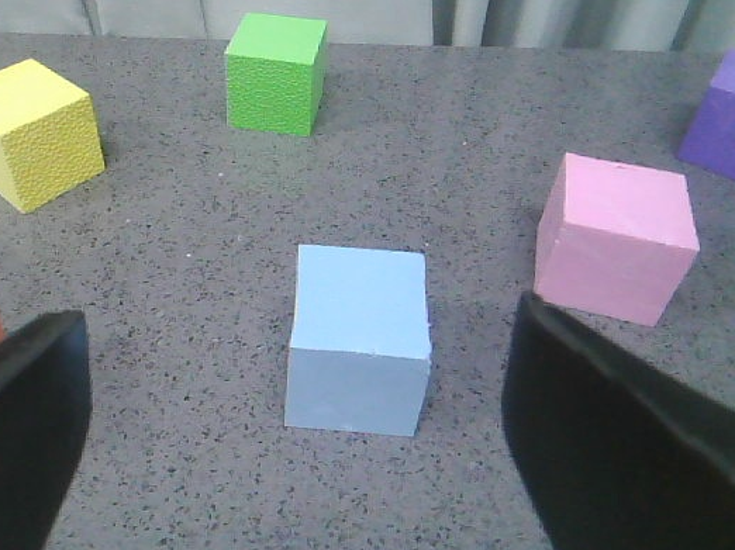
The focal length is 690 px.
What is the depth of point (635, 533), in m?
0.076
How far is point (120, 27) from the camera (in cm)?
58.9
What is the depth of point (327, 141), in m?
0.490
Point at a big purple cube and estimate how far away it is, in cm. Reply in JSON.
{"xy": [713, 145], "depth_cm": 46.2}
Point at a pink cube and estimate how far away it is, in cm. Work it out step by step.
Pixel: (616, 234)
Opposite edges: (601, 313), (635, 166)
Size in pixels = √((635 - 601)² + (313 - 166)²) = 151 px
Actual size ≈ 8.1 cm
Distance from the camera = focal length × actual size / size in pixels = 690 × 8.1 / 151 = 37.0 cm
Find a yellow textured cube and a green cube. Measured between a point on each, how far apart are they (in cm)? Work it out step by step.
Yellow textured cube: pixel (24, 124), depth ≈ 39.4 cm
Green cube: pixel (275, 51), depth ≈ 46.4 cm
Difference across the image ≈ 15.1 cm
Depth difference = 46.4 - 39.4 = 7.0 cm
Straight-line distance = √(difference across the image² + depth difference²) = √(15.1² + 7.0²) = 16.6 cm
